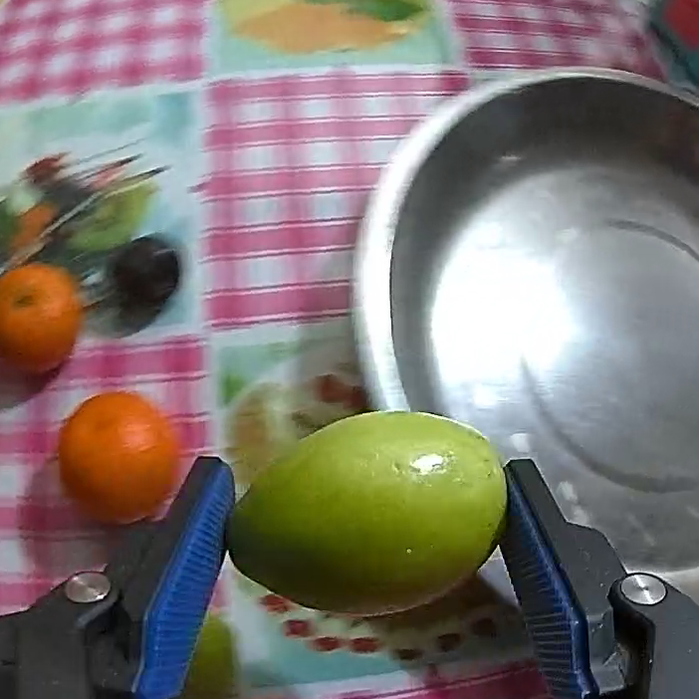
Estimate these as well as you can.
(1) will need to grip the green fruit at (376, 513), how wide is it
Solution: Around 1.9 in
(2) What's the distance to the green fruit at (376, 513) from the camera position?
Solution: Around 3.8 in
